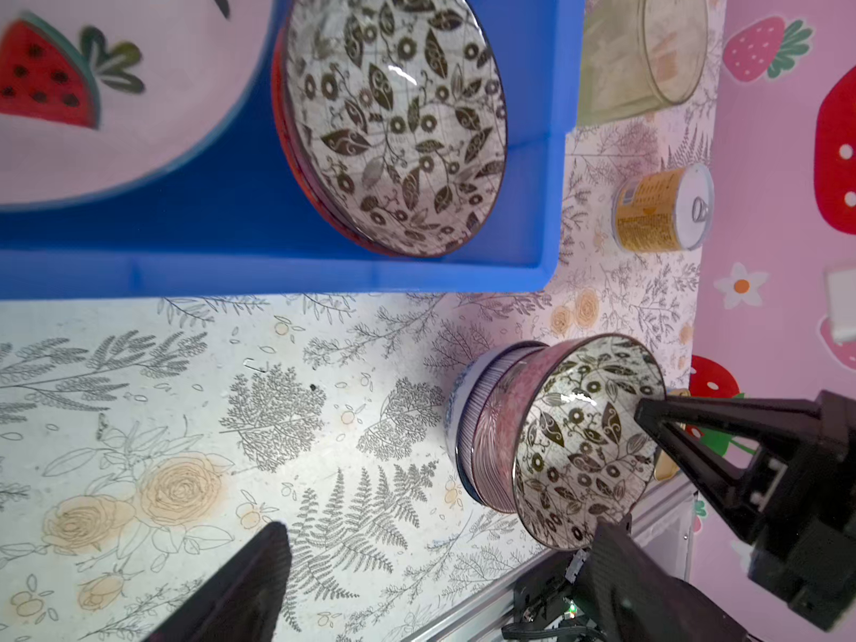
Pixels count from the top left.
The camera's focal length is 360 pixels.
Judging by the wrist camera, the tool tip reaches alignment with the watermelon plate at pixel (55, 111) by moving up.
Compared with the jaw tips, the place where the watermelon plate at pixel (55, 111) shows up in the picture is higher.
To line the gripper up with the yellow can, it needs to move 21.1 cm to the right.
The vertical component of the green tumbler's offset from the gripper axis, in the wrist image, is 13.5 cm up.
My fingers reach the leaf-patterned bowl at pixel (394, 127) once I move 2.5 cm to the left, 9.6 cm up and 17.2 cm forward.
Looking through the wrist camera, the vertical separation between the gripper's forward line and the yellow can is 3.7 cm up.
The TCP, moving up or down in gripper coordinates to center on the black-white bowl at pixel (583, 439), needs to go 8.6 cm down.
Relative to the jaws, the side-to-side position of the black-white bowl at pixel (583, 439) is 10.2 cm to the right.
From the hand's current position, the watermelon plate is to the left.
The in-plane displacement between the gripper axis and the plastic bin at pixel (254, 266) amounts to 6.1 cm to the left and 5.3 cm up.
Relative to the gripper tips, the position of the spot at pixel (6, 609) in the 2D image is lower.
